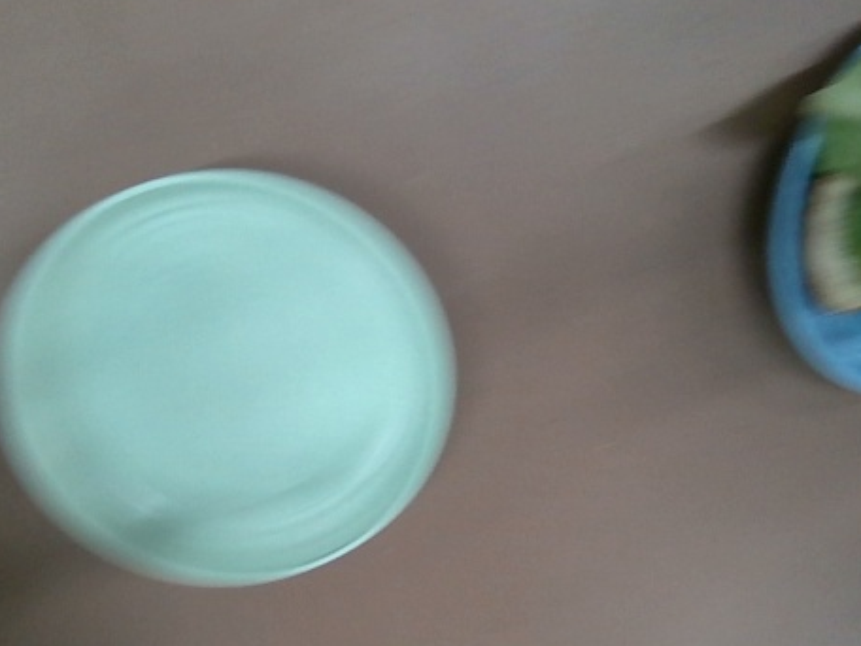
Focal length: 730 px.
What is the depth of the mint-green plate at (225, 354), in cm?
35.4
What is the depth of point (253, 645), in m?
0.421
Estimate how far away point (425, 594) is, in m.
0.423
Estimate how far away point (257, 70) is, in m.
0.307
